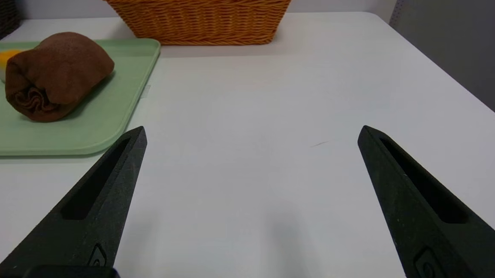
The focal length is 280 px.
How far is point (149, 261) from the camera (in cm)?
18.6
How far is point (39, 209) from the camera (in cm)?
21.9
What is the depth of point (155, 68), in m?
0.39
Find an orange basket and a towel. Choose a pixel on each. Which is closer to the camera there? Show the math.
Orange basket: at (201, 16), depth ≈ 40.7 cm
Towel: at (58, 74), depth ≈ 27.3 cm
Depths: 27.3 < 40.7
Closer to the camera: towel
